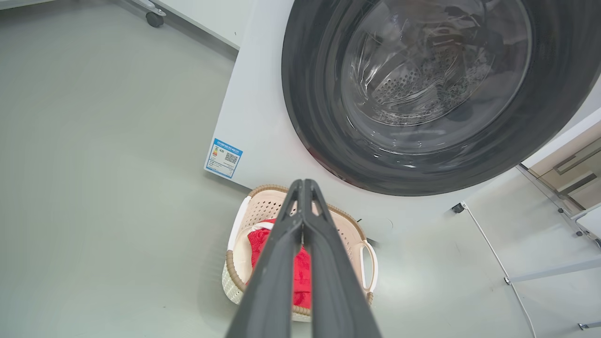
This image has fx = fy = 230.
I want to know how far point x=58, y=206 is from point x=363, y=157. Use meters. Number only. 0.587
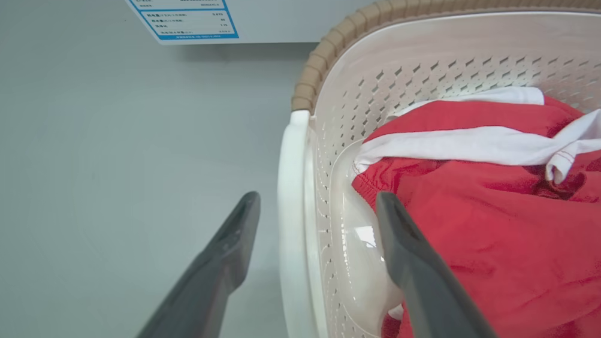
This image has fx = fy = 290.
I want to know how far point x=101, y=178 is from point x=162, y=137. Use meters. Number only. 0.062
